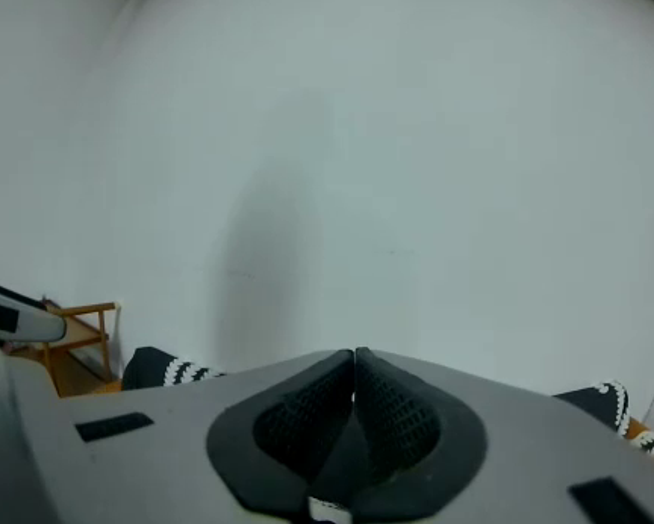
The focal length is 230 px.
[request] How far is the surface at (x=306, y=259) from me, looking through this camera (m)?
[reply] ~0.531 meters
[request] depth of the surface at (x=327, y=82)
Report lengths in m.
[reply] ~0.483 meters
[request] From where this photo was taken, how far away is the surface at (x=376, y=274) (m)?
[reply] ~0.492 meters
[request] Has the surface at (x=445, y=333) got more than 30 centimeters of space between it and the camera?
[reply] yes
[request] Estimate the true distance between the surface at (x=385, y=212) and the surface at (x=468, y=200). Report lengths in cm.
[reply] ~18.6 centimeters
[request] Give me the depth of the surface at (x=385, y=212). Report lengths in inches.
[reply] ~18.7 inches
